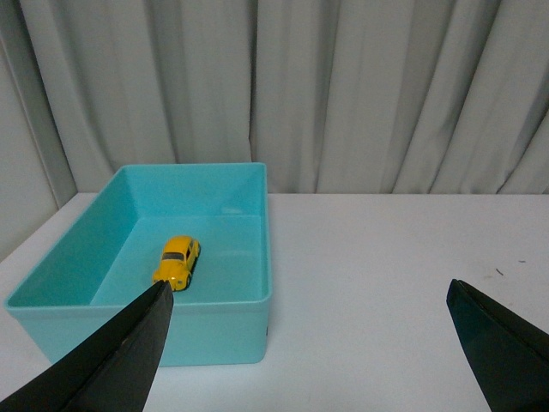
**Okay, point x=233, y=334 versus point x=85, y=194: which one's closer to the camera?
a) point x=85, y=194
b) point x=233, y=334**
b) point x=233, y=334

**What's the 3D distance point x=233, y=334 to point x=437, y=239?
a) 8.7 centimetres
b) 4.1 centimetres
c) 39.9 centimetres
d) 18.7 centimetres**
c) 39.9 centimetres

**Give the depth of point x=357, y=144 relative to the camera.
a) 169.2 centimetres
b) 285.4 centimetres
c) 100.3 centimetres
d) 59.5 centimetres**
d) 59.5 centimetres

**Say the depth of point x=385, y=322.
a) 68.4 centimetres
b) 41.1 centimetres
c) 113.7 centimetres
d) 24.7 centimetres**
b) 41.1 centimetres

